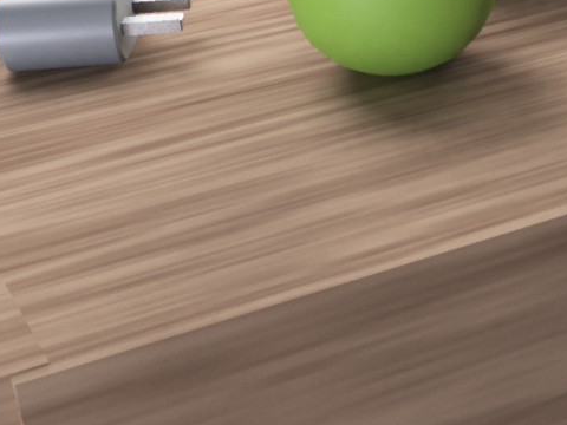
Depth of the surface at (398, 137) from the viewer? Round it.
Answer: ~34 centimetres
Depth of the charger @ (79, 20) from the viewer? Round it.
Answer: ~40 centimetres
Depth of the surface at (411, 19) from the viewer? Round it.
Answer: ~35 centimetres
Depth of the surface at (206, 315) from the viewer? Round it.
Answer: ~27 centimetres
